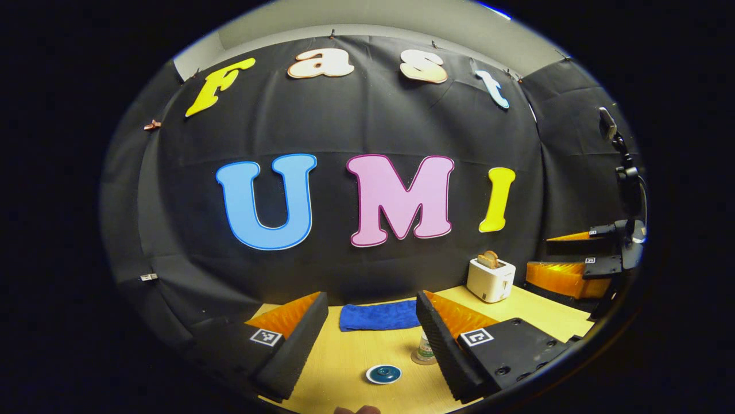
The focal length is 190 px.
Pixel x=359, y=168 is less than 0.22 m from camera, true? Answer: no
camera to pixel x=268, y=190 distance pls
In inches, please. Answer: 18.2 in from the camera.
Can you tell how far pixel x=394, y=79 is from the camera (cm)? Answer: 49.2 cm.
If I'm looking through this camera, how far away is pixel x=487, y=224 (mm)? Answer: Depth: 619 mm.
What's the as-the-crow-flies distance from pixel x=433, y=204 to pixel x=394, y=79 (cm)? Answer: Close to 52.1 cm.
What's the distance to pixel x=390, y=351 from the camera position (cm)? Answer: Around 38.6 cm.
